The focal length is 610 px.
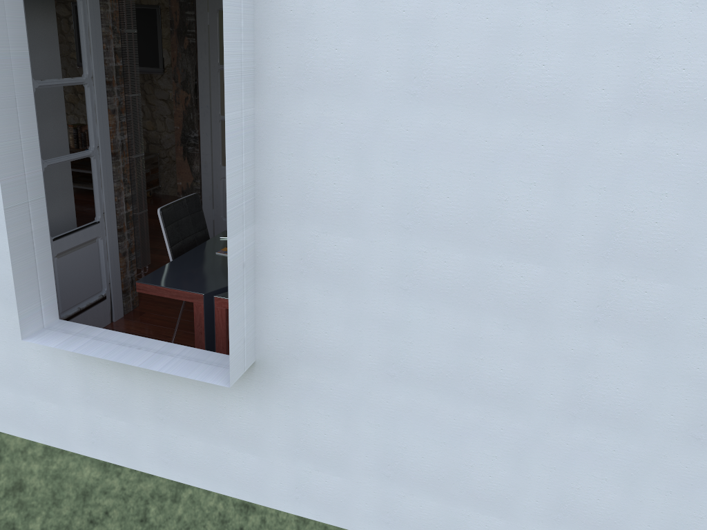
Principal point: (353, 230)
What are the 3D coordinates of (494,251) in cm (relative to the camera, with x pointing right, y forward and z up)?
(46, 201, -7)

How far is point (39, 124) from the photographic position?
3.76 metres

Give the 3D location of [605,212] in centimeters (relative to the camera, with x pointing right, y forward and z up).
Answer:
(77, 187, 5)

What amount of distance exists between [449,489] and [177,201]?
2306mm

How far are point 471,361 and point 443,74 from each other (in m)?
0.99

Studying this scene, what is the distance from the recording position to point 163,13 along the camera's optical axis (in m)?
6.60

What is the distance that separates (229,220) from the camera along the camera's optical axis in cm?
205

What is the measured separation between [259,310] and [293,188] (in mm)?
519

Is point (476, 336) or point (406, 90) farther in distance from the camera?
point (476, 336)

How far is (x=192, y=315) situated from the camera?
4.29m

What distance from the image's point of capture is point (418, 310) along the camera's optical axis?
84.5 inches

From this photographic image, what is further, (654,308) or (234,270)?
(234,270)

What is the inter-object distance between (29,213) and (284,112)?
117cm

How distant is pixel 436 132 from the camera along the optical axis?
195 centimetres

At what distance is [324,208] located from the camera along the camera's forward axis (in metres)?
2.14

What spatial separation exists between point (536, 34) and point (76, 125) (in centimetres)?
653

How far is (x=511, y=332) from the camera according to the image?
6.78ft

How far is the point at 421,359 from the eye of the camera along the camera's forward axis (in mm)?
2200

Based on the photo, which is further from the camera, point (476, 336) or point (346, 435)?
point (346, 435)

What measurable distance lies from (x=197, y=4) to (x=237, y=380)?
12.3 ft

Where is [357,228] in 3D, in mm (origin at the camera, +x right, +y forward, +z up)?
(16, 2129, 10)

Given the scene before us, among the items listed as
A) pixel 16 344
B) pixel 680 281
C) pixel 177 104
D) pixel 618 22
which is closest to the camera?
pixel 618 22

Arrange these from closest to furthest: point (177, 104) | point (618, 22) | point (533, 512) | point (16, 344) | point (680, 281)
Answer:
point (618, 22) → point (680, 281) → point (533, 512) → point (16, 344) → point (177, 104)
